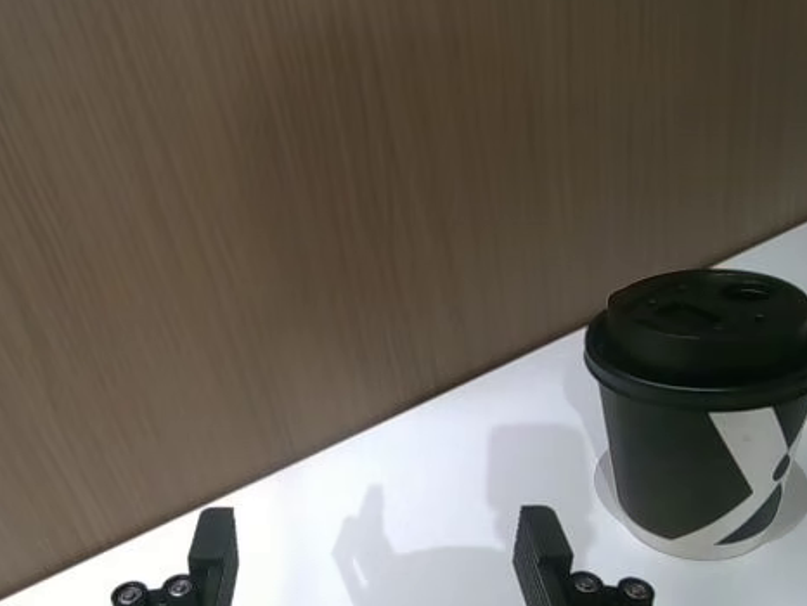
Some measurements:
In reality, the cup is 0.08 m wide.
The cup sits 0.24 m from the camera.
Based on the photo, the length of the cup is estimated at 0.12 m.
